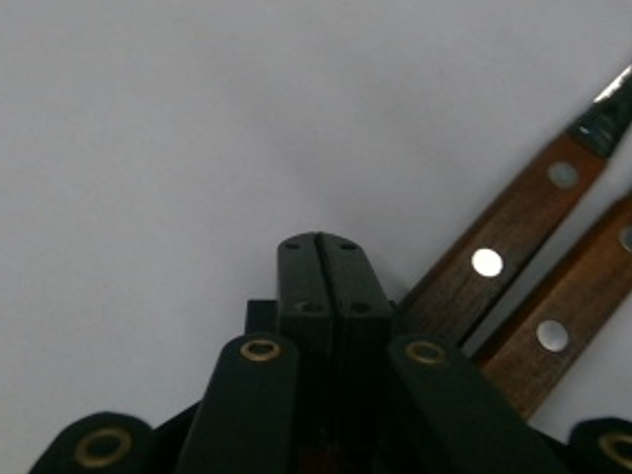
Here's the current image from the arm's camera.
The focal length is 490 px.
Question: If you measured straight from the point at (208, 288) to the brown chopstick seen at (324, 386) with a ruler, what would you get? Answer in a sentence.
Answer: There isn't a brown chopstick in this view.

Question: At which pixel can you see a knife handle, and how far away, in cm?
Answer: (593, 297), 10.9 cm

